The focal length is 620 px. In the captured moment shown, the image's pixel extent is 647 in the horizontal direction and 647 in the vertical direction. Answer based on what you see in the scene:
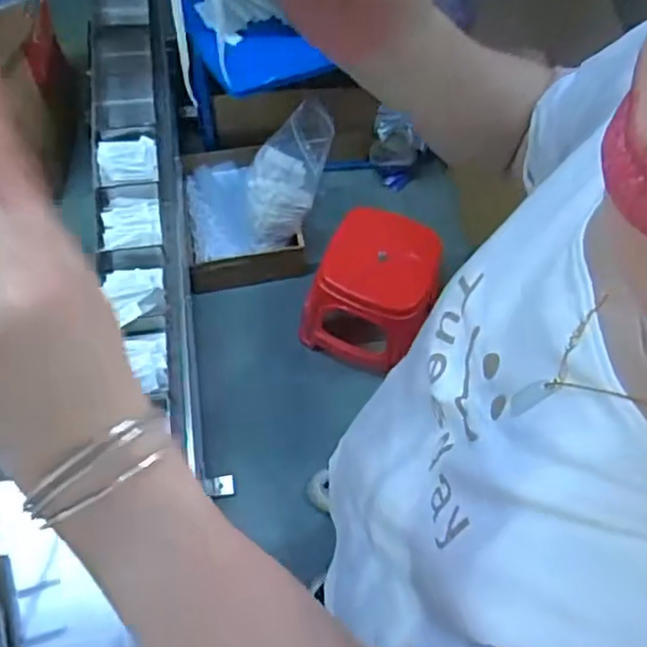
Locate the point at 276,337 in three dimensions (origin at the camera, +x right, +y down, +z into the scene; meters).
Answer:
(-0.115, 0.033, 1.511)

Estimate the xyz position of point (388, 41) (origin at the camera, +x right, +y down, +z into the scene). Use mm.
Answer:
(32, -140, 307)

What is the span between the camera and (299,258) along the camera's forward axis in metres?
1.618

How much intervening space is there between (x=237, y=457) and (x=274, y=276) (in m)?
0.470

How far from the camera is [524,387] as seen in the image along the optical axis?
0.889ft

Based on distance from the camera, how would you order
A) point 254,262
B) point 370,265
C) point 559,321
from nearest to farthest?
point 559,321
point 370,265
point 254,262

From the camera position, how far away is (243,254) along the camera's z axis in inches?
57.47

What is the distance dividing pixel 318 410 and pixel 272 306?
11.33 inches

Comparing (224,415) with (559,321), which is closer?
(559,321)

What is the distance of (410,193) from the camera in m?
1.666

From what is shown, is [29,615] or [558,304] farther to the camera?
[29,615]

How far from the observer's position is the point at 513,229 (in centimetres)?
33.3

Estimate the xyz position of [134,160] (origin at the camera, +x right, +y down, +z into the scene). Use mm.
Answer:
(-395, -341, 1297)

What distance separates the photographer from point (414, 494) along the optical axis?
0.340 meters

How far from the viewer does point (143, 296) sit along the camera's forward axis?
1.145m

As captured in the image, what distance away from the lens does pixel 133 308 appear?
1133 millimetres

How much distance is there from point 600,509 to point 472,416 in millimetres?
99

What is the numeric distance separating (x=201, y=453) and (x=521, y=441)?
1.174m

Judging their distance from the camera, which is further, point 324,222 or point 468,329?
point 324,222

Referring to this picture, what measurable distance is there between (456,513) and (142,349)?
3.028 feet

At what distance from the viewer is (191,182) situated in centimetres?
157.9

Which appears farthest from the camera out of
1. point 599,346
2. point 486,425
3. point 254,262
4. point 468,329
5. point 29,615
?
point 254,262

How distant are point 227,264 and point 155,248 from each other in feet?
0.823
